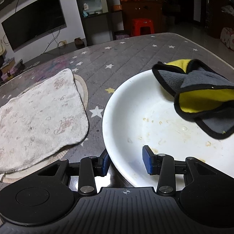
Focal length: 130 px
The image puts the spot at pixel (110, 129) at a depth of 162 mm.
Of the spot at pixel (233, 137) and the spot at pixel (102, 214), the lower depth value goes to the spot at pixel (102, 214).
The direct distance between the spot at pixel (110, 129) and the spot at pixel (233, 137) works out to 185 mm.
Of the white bowl at (172, 129) and the pale towel at (37, 115), the shallower in depth is the white bowl.
From where the picture was taken, the spot at pixel (156, 148) is about 170 mm away.
Between the spot at pixel (157, 53) and the spot at pixel (215, 117), the more distant from the lens is the spot at pixel (157, 53).
